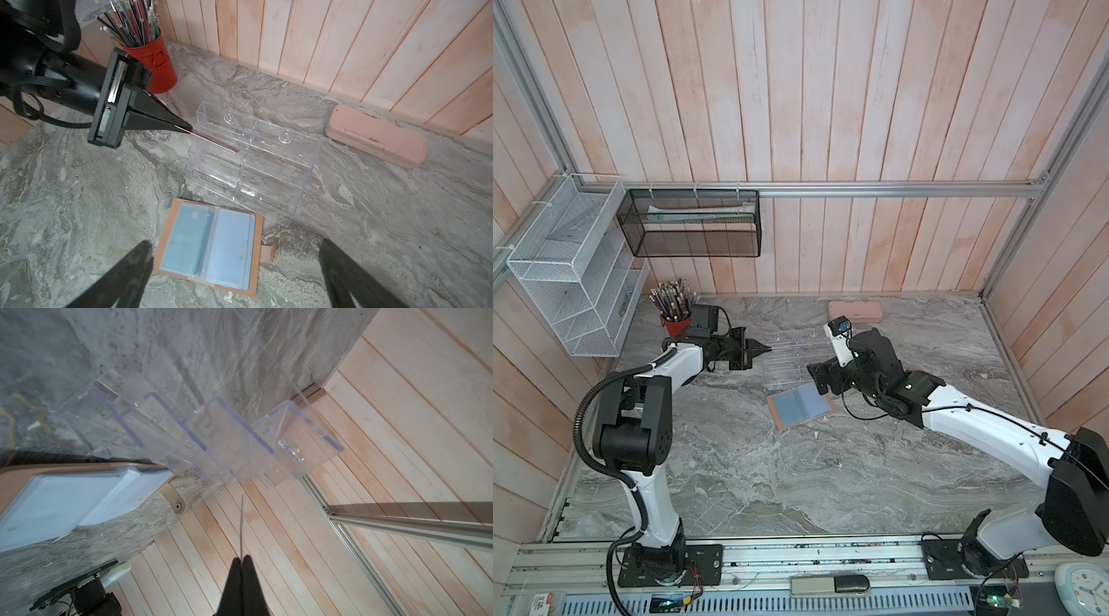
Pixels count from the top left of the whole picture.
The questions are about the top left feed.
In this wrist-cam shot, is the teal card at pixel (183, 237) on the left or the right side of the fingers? left
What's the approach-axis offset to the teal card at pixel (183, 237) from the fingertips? 0.13 m
